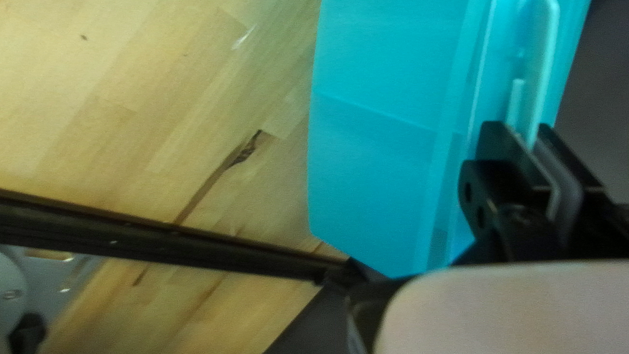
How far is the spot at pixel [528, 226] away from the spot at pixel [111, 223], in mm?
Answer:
249 mm
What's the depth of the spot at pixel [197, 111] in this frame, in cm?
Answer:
29.6 cm
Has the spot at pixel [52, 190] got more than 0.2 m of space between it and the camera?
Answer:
Yes
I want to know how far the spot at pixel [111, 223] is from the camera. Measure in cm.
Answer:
29.8 cm
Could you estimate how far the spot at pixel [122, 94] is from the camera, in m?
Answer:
0.261 m
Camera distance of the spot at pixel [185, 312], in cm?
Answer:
43.1 cm
